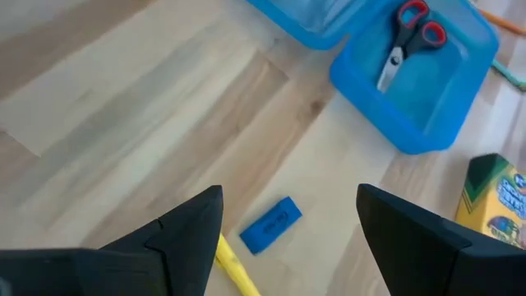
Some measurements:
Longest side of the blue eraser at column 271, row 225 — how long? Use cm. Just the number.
4.9

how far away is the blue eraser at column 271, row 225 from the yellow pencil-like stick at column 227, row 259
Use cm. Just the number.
4.1

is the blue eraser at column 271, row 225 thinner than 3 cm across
Yes.

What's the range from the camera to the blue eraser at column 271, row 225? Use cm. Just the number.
20.7

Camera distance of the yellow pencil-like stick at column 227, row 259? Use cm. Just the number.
19.1

